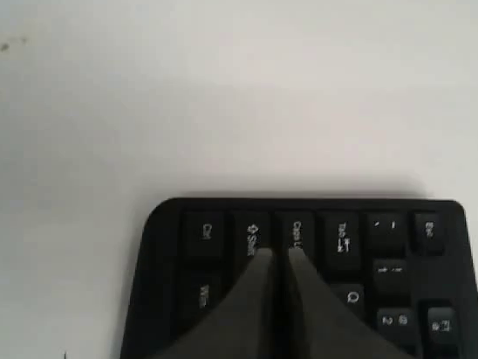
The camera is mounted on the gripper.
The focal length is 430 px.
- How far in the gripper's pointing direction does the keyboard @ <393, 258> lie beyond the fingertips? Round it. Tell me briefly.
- 2 inches forward.
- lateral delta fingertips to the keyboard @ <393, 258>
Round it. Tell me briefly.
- Roughly 2 inches right for the keyboard @ <393, 258>.
